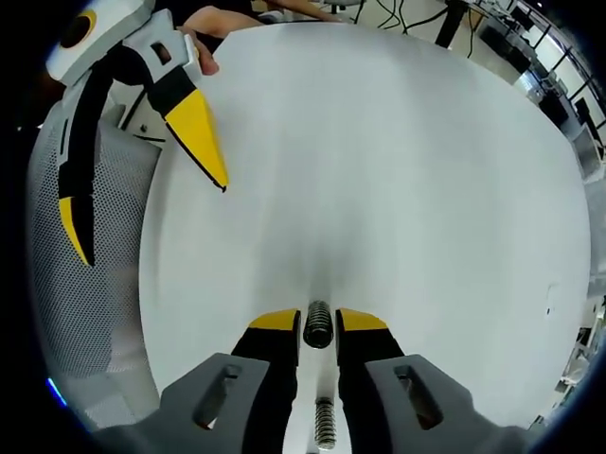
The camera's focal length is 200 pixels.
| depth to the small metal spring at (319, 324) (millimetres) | 98 |
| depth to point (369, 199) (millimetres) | 158 |
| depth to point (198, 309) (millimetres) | 144 |
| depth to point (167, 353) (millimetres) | 134 |
